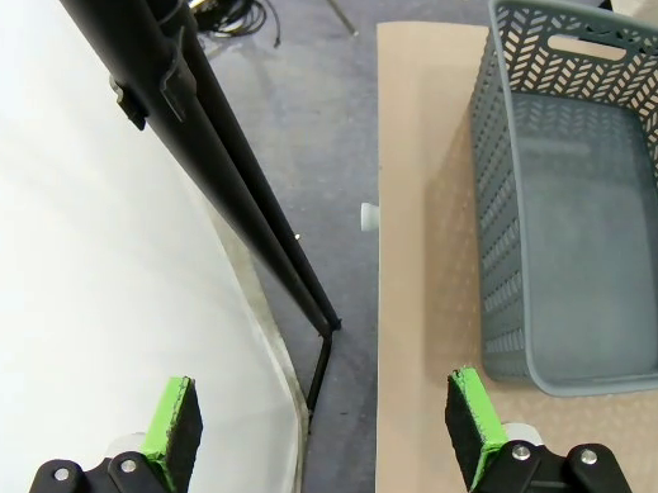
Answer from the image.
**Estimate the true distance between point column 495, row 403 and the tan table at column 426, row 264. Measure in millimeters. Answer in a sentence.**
The distance separating point column 495, row 403 and the tan table at column 426, row 264 is roughly 132 mm.

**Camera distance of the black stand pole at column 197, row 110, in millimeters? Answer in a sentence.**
The depth of the black stand pole at column 197, row 110 is 206 mm.

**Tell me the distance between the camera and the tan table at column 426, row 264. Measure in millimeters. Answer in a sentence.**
The distance from the camera to the tan table at column 426, row 264 is 386 mm.

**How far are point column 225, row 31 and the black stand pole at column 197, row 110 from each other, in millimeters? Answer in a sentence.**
From point column 225, row 31 to the black stand pole at column 197, row 110 it is 1624 mm.

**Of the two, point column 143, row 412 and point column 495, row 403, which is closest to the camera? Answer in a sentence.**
The nearer to the camera, of point column 143, row 412 and point column 495, row 403, is point column 495, row 403.

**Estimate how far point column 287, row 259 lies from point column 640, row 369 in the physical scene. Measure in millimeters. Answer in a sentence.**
The estimated distance from point column 287, row 259 to point column 640, row 369 is 354 mm.

